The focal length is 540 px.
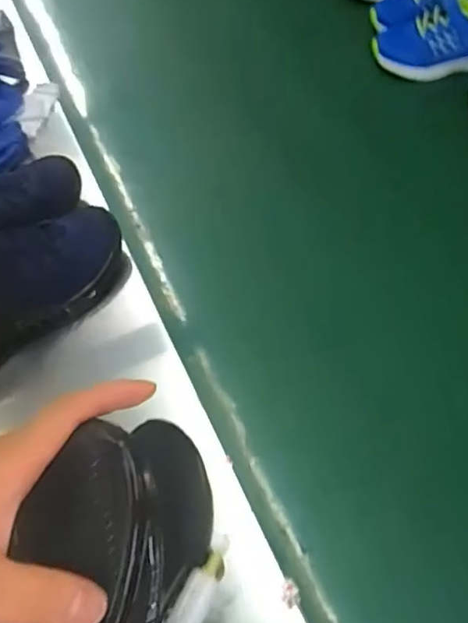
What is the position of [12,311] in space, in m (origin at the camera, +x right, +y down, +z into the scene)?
(-0.219, 0.001, 0.551)

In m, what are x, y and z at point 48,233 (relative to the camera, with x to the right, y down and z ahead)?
(-0.189, -0.080, 0.571)

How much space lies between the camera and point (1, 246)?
55.2cm

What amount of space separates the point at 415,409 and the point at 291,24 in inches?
25.85

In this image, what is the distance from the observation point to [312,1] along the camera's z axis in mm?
912

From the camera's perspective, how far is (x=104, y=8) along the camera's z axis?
3.297 feet

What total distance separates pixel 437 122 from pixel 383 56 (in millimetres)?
124

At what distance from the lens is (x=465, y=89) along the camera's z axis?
74.0cm

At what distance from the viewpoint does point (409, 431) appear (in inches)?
30.53

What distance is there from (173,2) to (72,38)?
191mm

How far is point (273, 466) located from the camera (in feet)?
2.833

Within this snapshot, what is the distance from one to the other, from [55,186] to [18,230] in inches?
4.00

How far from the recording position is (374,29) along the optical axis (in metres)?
0.804

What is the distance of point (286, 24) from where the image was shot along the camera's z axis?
0.909 m

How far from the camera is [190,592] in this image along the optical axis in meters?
0.283

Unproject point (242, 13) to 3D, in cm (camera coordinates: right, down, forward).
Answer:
(1.7, -51.0, 94.4)

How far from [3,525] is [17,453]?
0.092ft

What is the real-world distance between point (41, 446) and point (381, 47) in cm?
75.2
